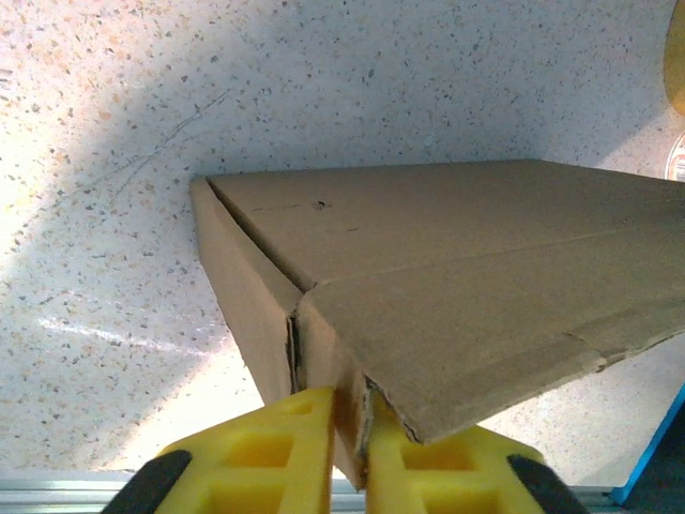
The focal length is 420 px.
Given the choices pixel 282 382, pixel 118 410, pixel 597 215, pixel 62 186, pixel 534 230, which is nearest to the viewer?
pixel 282 382

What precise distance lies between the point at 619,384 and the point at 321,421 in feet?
2.041

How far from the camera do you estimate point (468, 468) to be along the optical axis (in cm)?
6.2

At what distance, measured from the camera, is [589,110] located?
357 millimetres

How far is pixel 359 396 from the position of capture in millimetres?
73

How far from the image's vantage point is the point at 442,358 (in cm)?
7.5

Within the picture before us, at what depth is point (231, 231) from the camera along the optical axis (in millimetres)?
150

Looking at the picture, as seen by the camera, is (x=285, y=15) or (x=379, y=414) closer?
(x=379, y=414)

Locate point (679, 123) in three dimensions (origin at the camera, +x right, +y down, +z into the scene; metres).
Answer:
(0.344, -0.136, 0.422)

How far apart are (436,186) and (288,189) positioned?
7.5 centimetres

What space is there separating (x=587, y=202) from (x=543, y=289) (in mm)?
106

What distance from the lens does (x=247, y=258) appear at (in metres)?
0.129

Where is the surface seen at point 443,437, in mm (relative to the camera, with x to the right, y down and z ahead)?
(15, 27, 61)

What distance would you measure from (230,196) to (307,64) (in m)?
0.105

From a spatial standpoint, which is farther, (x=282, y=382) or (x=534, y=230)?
(x=534, y=230)

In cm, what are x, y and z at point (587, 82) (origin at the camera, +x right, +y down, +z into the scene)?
(20.5, -14.5, 34.5)

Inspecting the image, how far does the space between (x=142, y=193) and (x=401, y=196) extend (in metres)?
0.138

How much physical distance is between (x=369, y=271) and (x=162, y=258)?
0.169 metres

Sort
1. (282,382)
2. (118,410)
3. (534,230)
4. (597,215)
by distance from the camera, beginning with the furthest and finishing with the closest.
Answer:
(118,410), (597,215), (534,230), (282,382)

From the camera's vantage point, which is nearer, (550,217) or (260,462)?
(260,462)

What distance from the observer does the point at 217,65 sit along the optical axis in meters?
0.219

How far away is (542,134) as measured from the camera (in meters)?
0.340

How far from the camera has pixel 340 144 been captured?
10.40 inches
